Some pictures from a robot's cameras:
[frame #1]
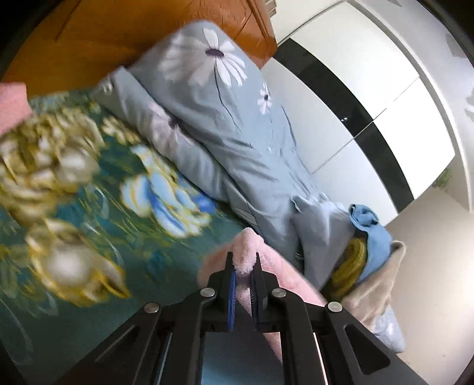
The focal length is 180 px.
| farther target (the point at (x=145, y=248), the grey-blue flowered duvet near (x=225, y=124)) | The grey-blue flowered duvet near (x=225, y=124) |
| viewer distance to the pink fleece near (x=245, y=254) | 113 millimetres |
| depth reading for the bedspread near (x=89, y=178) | 172 millimetres |
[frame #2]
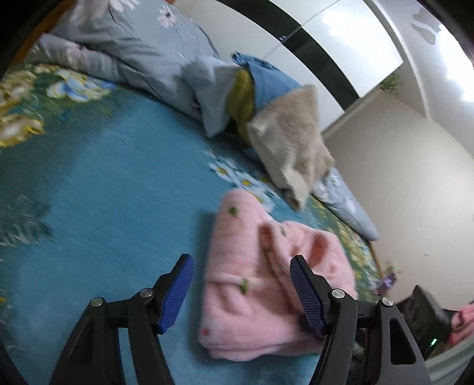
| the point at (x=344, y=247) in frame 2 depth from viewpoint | 583 millimetres |
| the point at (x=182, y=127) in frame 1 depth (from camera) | 256 millimetres |
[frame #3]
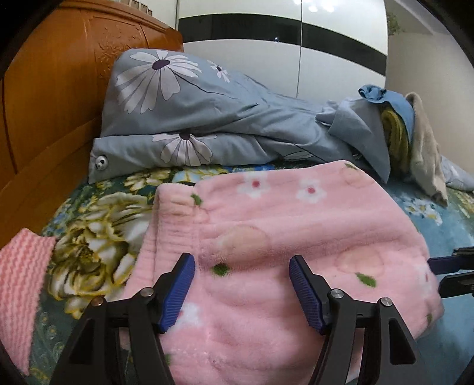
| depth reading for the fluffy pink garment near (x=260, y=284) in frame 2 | 174 millimetres |
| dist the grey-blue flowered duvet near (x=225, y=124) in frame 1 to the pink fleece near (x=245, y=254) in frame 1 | 203 millimetres |
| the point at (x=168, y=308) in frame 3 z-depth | 69 millimetres |
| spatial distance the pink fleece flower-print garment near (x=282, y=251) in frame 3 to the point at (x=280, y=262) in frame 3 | 8 millimetres |
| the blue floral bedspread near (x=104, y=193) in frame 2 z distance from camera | 170 millimetres |
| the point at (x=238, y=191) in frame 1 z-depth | 267 millimetres |
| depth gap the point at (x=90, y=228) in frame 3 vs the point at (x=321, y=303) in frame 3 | 135 millimetres |
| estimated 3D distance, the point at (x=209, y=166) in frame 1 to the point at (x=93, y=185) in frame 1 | 170 millimetres |
